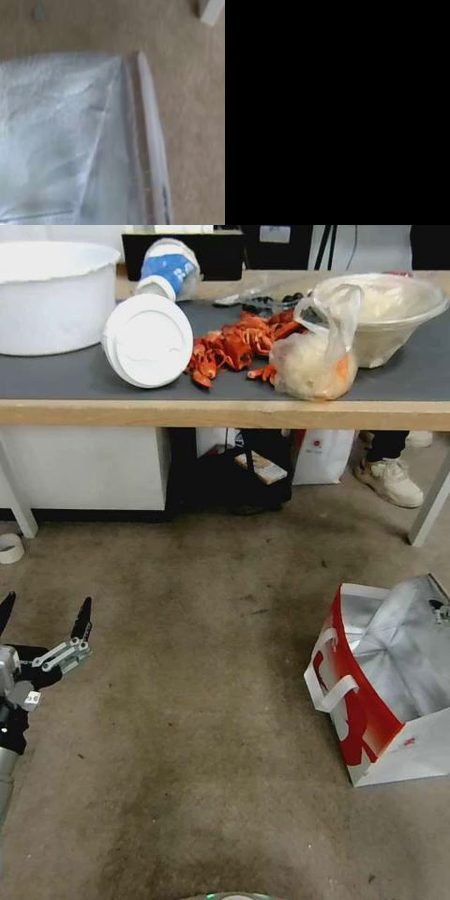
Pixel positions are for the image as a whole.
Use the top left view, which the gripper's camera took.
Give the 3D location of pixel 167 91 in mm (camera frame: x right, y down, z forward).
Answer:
(89, -24, 597)

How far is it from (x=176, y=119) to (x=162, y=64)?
0.281 ft

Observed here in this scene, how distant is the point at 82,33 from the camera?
0.620 metres

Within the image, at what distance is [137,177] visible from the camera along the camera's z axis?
0.192 meters

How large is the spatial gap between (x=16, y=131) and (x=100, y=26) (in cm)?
40.6

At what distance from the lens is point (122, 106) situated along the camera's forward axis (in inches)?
8.70

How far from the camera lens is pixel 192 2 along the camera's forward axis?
28.23 inches

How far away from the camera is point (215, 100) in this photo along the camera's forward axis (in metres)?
0.612

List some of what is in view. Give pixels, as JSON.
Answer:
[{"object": "bag", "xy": [59, 198]}]

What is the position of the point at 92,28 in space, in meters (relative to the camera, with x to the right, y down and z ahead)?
(-0.035, -0.105, 0.628)

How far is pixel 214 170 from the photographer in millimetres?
545

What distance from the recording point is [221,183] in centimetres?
53.6

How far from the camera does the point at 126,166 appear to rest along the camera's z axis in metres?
0.205
